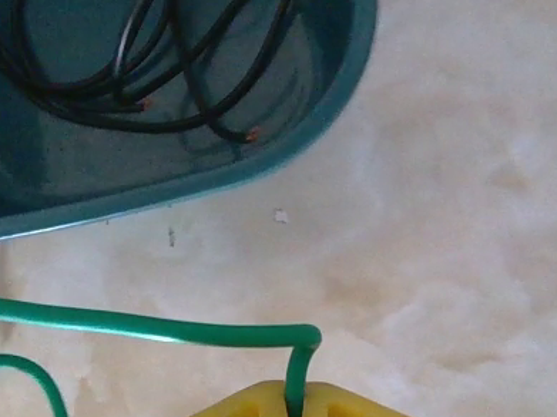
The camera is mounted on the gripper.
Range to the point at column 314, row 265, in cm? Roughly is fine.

20 centimetres.

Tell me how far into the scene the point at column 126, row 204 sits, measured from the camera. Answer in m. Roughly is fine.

0.14 metres.

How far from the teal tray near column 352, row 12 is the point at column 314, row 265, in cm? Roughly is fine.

9 centimetres.

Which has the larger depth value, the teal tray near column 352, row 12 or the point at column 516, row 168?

The point at column 516, row 168.

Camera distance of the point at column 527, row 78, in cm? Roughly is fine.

19 centimetres.

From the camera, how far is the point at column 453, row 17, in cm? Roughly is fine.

20 centimetres.

